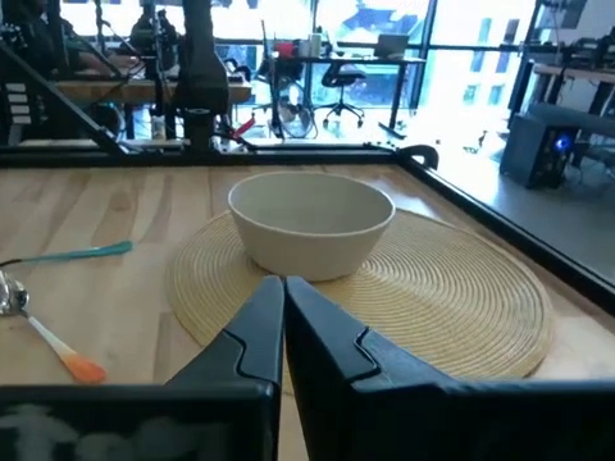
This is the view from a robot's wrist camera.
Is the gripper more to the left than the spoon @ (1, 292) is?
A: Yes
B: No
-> B
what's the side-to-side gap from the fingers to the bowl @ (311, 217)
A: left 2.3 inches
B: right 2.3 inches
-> B
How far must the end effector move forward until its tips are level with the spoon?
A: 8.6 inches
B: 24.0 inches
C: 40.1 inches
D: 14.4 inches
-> A
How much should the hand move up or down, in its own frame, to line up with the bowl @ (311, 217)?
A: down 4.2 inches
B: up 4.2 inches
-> A
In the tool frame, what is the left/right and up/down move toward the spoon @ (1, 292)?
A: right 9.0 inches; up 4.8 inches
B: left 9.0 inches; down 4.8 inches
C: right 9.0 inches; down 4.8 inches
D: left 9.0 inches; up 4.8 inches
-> B
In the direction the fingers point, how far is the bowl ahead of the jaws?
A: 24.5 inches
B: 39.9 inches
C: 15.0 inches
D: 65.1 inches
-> C
